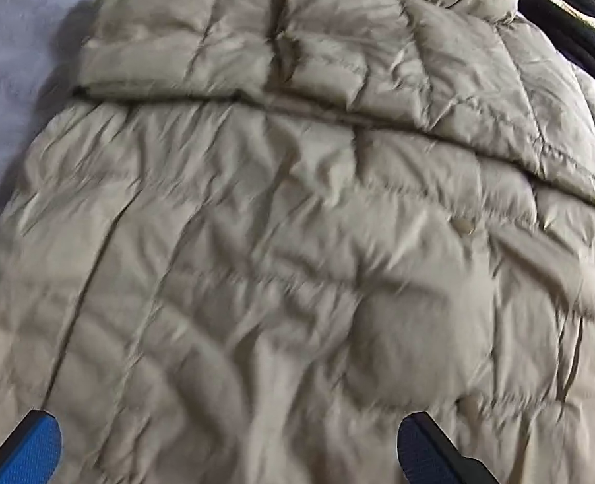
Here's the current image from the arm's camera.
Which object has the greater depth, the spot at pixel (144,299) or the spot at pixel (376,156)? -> The spot at pixel (376,156).
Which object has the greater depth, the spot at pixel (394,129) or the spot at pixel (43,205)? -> The spot at pixel (394,129).
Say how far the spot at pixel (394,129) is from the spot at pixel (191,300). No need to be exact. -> 170 millimeters.
